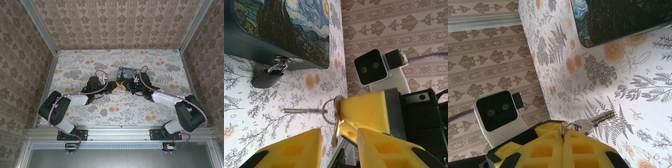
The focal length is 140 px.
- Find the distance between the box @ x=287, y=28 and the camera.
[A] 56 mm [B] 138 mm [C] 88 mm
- B
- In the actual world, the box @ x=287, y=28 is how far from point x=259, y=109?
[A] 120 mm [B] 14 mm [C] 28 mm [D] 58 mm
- A
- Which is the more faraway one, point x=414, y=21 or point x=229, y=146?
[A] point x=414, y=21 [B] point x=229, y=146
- A
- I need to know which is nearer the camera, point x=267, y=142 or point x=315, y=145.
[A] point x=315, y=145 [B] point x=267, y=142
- A
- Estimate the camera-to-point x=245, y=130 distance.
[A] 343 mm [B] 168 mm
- B
